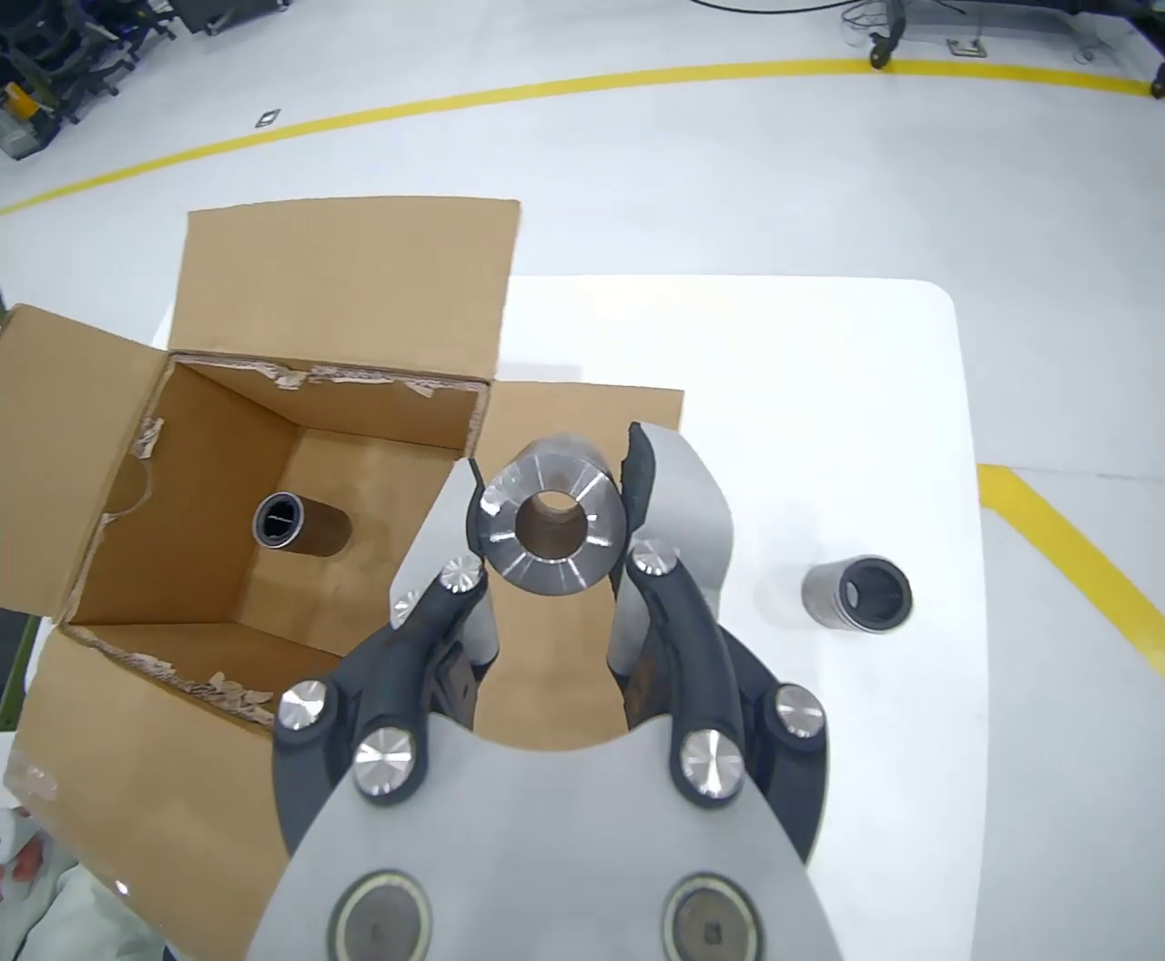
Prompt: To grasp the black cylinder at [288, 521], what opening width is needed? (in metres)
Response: 0.049 metres

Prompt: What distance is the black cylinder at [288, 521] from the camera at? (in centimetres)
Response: 39.8 centimetres

